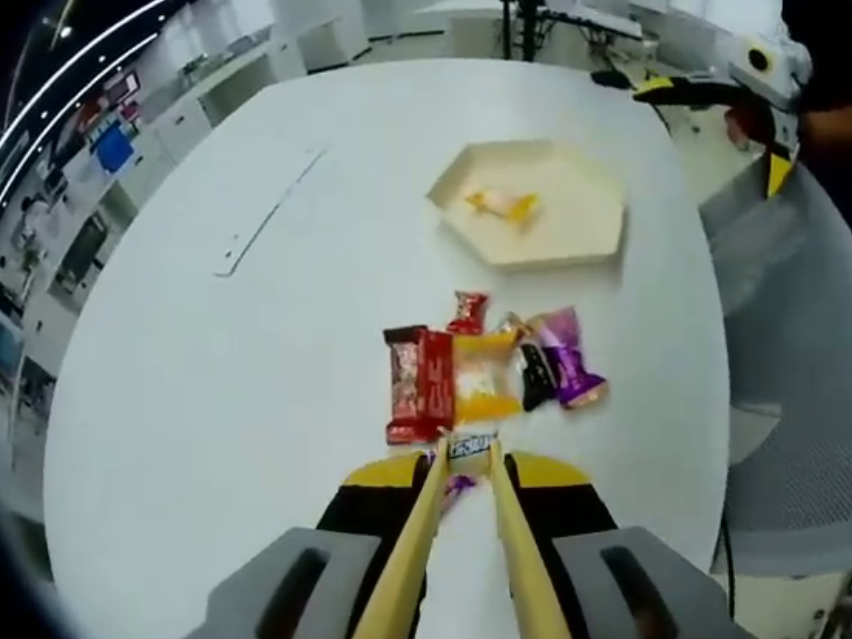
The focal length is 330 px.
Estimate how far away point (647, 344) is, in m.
0.259
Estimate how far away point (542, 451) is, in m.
0.226
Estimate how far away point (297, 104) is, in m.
0.612
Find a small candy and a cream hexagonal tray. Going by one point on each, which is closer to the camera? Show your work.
Small candy: pixel (473, 303), depth ≈ 27.8 cm
Cream hexagonal tray: pixel (576, 226), depth ≈ 32.5 cm
Compare the depths: 27.8 < 32.5
Answer: small candy
